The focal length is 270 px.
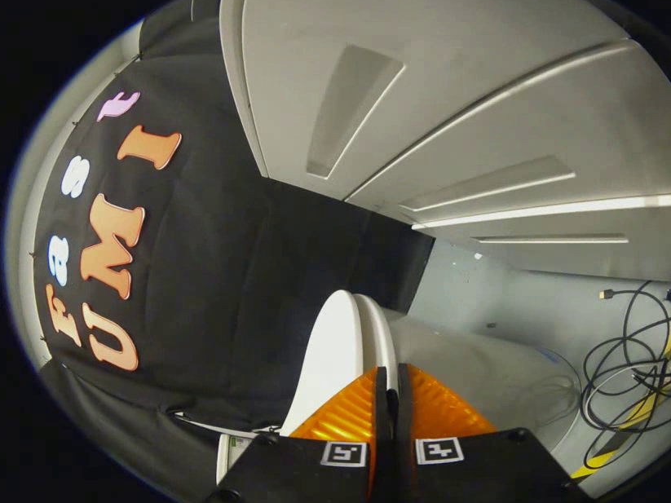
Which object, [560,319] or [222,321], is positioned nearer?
[560,319]

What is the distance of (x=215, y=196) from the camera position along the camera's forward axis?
86.4 centimetres

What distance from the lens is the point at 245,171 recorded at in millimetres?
863

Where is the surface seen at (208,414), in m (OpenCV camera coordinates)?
(-0.812, 1.032, 1.132)

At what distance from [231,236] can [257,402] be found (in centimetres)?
102.9

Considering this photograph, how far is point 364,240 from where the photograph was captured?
40.44 inches

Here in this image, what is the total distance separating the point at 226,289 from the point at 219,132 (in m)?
0.66

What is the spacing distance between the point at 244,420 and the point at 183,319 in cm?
80.4

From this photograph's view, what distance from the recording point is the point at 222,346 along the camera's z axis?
41.28 inches

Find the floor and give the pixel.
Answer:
(540, 307)

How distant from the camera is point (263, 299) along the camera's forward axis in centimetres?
102.0

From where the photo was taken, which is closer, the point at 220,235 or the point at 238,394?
the point at 220,235

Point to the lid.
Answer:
(334, 348)

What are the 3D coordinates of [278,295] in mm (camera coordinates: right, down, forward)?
(-231, 194, 1030)

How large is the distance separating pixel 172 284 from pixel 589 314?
1.25m

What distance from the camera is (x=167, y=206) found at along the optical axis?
82.7 centimetres

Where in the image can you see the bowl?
(483, 372)

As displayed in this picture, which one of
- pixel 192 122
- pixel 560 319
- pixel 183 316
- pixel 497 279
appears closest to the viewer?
pixel 560 319

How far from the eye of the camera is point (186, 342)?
996 mm

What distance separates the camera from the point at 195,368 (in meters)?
1.05
